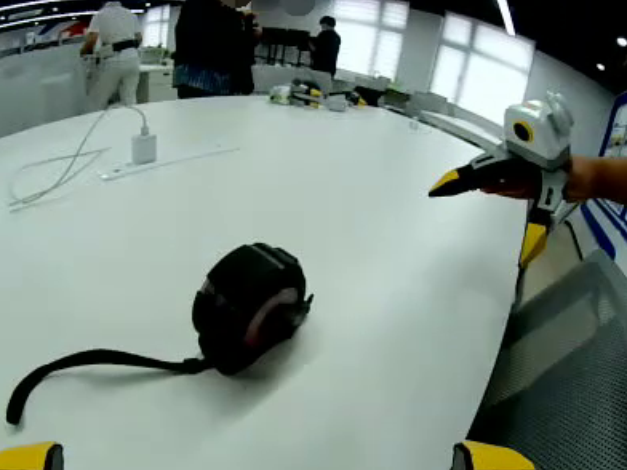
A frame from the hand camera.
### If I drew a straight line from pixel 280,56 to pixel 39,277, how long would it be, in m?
~6.435 m

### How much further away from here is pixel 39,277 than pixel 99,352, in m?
~0.071 m

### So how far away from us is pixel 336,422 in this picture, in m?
~0.215 m

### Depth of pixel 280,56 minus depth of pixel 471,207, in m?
~4.993 m

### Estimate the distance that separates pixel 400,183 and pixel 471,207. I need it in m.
~0.177 m

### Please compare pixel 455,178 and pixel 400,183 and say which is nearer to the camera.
pixel 455,178

